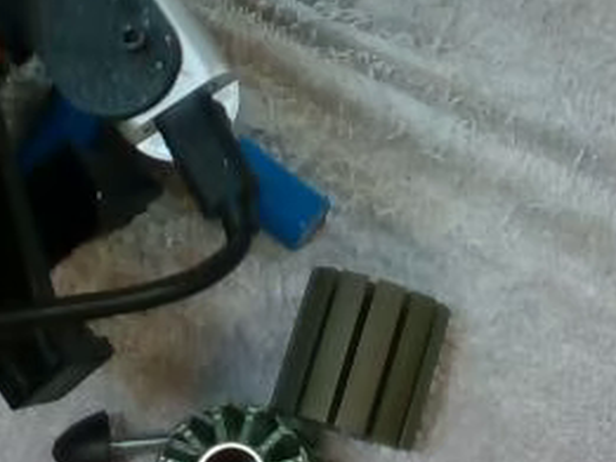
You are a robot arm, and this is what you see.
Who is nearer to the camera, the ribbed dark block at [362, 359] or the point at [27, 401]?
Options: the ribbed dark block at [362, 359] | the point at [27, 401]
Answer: the point at [27, 401]
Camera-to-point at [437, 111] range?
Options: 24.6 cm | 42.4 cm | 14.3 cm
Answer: 42.4 cm
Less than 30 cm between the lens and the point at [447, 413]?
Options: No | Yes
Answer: No
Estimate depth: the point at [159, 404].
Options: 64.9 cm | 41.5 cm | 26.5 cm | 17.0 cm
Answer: 41.5 cm
